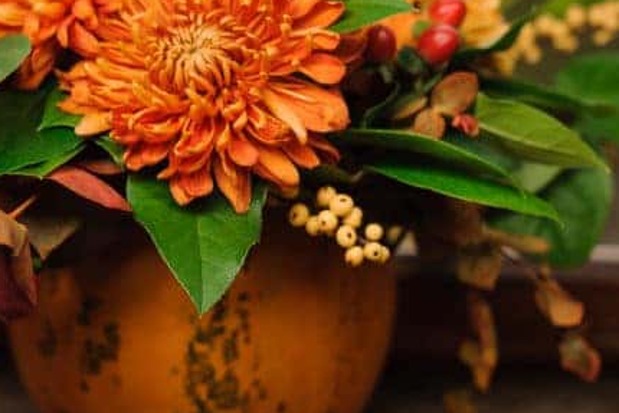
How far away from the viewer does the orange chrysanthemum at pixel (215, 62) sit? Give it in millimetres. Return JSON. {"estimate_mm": 479}
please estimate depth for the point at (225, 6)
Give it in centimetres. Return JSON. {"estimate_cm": 48.3}
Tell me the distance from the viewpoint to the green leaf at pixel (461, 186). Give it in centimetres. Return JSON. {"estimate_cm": 49.5}
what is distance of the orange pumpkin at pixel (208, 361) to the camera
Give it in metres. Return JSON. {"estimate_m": 0.548}
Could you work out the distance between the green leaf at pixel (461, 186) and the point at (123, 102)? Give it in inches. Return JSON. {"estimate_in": 5.5}
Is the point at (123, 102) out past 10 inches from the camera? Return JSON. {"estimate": true}
